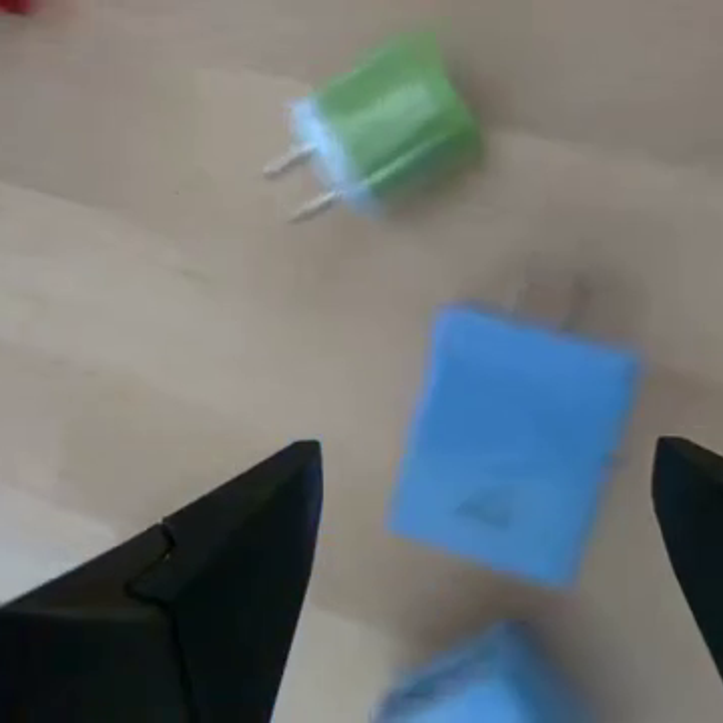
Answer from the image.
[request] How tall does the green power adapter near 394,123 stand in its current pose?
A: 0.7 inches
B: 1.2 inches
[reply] B
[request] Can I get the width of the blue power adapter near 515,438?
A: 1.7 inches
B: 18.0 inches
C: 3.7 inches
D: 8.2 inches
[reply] A
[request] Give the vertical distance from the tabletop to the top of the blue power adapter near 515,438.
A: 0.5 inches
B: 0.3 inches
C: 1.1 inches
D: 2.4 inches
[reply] C
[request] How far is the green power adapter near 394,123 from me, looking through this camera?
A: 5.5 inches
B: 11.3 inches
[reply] A
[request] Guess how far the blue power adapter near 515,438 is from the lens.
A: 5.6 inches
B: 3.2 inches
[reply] A
